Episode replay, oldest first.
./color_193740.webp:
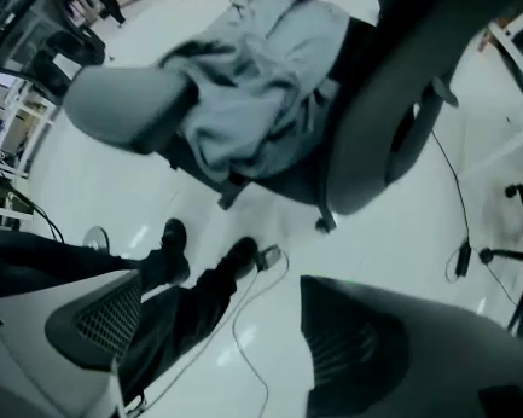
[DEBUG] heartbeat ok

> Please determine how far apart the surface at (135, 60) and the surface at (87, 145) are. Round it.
94 centimeters
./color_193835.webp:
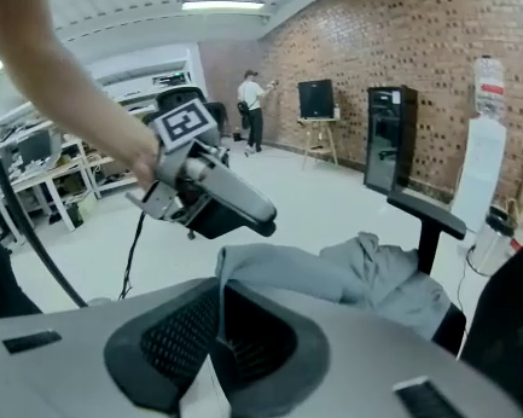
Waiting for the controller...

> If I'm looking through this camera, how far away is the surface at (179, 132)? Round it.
18 centimeters
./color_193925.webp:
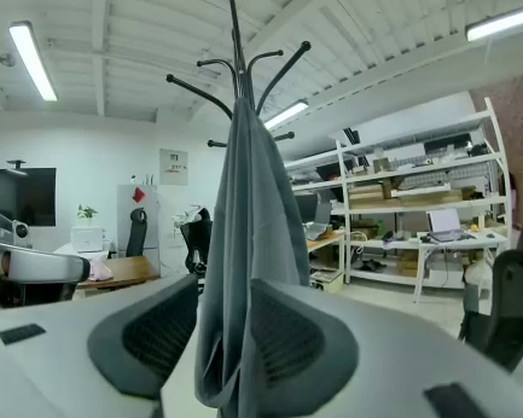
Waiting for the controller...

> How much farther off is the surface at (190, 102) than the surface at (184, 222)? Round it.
58 centimeters
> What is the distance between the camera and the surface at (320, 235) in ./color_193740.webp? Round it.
69 centimeters
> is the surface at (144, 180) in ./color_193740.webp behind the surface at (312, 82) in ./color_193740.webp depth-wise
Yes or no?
yes
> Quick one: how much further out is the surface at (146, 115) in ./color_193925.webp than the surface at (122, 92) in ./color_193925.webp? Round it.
69 centimeters
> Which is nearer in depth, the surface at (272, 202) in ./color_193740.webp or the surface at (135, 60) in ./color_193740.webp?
the surface at (272, 202) in ./color_193740.webp
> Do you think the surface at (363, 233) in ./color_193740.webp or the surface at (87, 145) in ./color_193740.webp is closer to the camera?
the surface at (363, 233) in ./color_193740.webp
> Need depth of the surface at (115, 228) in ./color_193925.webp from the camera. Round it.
215 centimeters
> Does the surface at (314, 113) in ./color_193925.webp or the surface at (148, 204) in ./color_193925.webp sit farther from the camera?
the surface at (314, 113) in ./color_193925.webp
